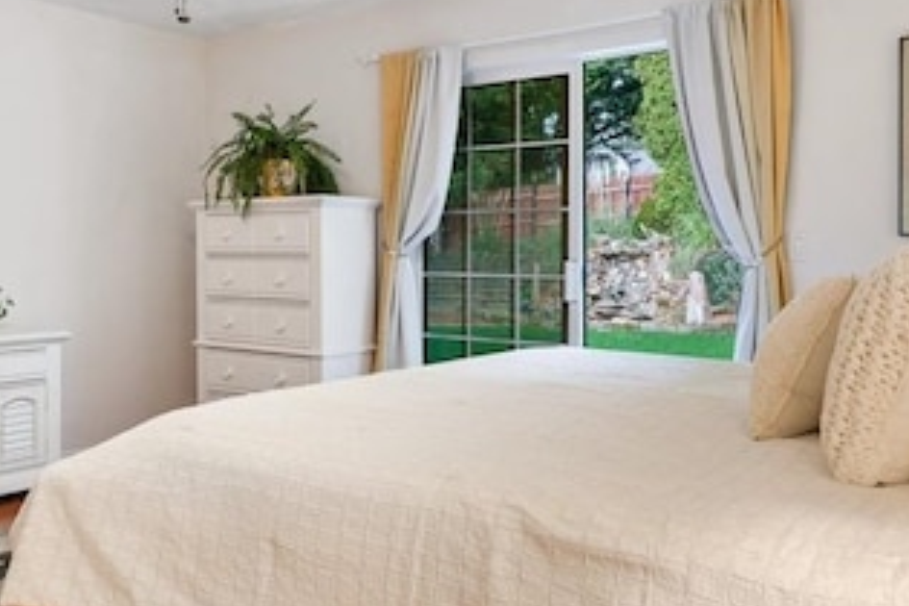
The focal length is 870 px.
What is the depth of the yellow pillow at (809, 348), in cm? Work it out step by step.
Opposite edges: (820, 279), (779, 439)
Actual size ≈ 32.0 cm
Size in the image = √((820 - 779)² + (439 - 279)²) = 165 px
Depth = focal length · actual size / size in the image = 870 · 32.0 / 165 = 168.7 cm
